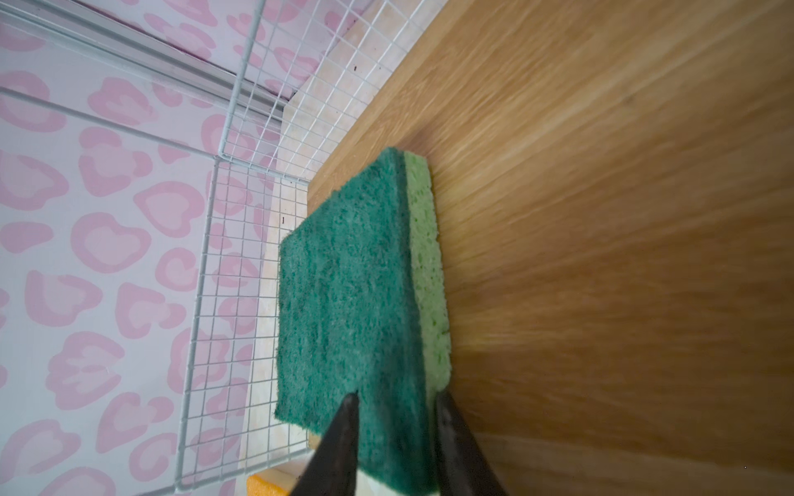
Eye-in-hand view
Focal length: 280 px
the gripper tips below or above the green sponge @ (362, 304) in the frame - Below.
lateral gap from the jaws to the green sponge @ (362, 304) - Left by 12 mm.
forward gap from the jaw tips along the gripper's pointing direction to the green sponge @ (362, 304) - 32 mm.
